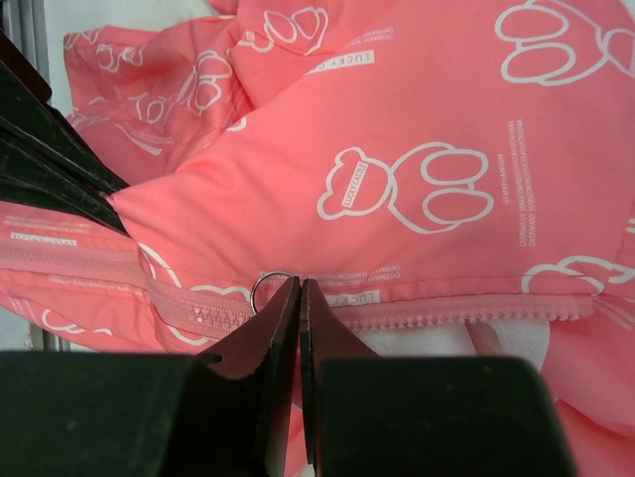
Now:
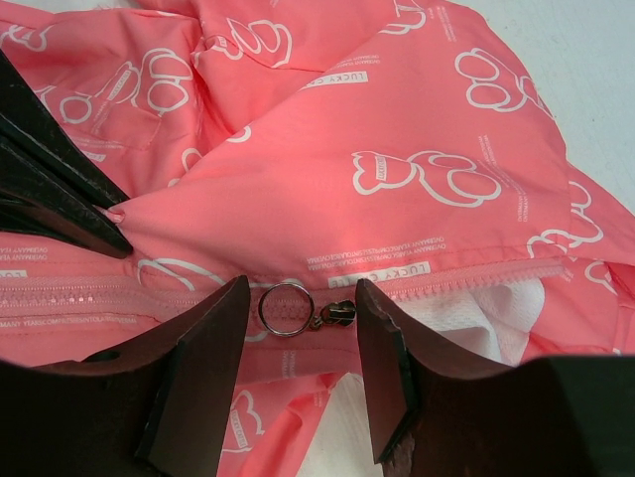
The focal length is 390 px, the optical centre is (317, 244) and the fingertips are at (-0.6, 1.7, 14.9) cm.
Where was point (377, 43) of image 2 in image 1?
[396, 12]
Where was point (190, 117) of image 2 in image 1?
[219, 113]
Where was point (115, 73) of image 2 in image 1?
[185, 77]
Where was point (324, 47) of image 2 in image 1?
[354, 25]
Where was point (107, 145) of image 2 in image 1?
[165, 141]
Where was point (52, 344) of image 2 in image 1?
[91, 303]
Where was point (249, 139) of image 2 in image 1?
[242, 131]
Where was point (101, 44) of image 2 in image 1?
[177, 53]
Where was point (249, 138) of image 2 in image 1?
[242, 129]
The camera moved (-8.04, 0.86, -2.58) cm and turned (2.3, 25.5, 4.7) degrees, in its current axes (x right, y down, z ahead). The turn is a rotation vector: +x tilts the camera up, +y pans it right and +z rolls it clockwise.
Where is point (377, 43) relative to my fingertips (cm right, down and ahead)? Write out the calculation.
Match in image 1: (396, 12)
Lens distortion: small
With the camera's turn undone = (396, 12) rotated by (-2.3, -25.5, -4.7) degrees = (201, 30)
Shift in x = 201 - 377 = -176 px
Pixels from centre = 201 - 317 = -116 px
Depth = (focal length * move right - pixels from centre * move ahead) / shift = (390 * (-8.04) - (-116) * (-2.58)) / (-176) = (-3135.6 - 299.28) / (-176) = -3434.88 / (-176) = 19.5 cm
Right of the camera = (x - centre x) * depth / focal length = (377 - 317) * 19.5 / 390 = 3.0 cm
Down from the camera = (y - centre y) * depth / focal length = (43 - 244) * 19.5 / 390 = -10.1 cm
From the fingertips = (right, down, depth) - fingertips = (3.0, -10.1, 19.5) - (-0.6, 1.7, 14.9) = (3.6, -11.8, 4.6) cm
Between the fingers? no
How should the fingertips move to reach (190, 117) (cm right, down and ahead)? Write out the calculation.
Match in image 1: (219, 113)
Lens distortion: small
With the camera's turn undone = (219, 113) rotated by (-2.3, -25.5, -4.7) degrees = (-16, 117)
Shift in x = -16 - 190 = -206 px
Pixels from centre = -16 - 317 = -333 px
Depth = (focal length * move right - pixels from centre * move ahead) / shift = (390 * (-8.04) - (-333) * (-2.58)) / (-206) = (-3135.6 - 859.14) / (-206) = -3994.74 / (-206) = 19.4 cm
Right of the camera = (x - centre x) * depth / focal length = (190 - 317) * 19.4 / 390 = -6.3 cm
Down from the camera = (y - centre y) * depth / focal length = (117 - 244) * 19.4 / 390 = -6.3 cm
From the fingertips = (right, down, depth) - fingertips = (-6.3, -6.3, 19.4) - (-0.6, 1.7, 14.9) = (-5.7, -8.0, 4.5) cm
Between the fingers? no
